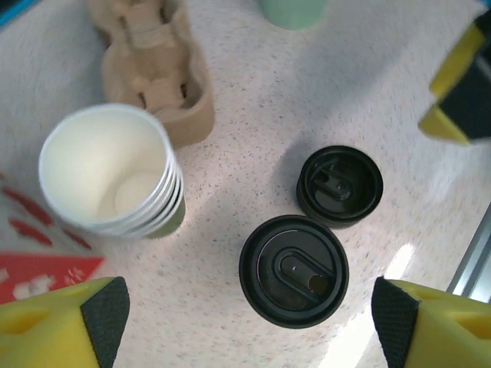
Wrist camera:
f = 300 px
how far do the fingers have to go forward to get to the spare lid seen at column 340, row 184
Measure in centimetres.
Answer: 24.1 centimetres.
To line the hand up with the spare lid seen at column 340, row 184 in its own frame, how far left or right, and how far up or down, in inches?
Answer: Right 4.1 inches / down 3.3 inches.
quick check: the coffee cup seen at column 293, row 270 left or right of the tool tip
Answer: Right.
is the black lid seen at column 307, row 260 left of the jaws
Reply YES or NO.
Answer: NO.
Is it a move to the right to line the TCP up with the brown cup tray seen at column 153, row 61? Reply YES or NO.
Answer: NO.
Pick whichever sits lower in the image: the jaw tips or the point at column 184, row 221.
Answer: The jaw tips.
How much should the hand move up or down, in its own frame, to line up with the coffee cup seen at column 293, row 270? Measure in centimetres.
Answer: Down 9.5 centimetres.
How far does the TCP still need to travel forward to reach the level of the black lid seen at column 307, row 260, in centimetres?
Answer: 11.6 centimetres.
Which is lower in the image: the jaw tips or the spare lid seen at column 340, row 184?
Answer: The jaw tips.
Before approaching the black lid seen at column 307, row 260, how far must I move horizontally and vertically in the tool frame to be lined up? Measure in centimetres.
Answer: Right 4.5 centimetres / down 8.9 centimetres.
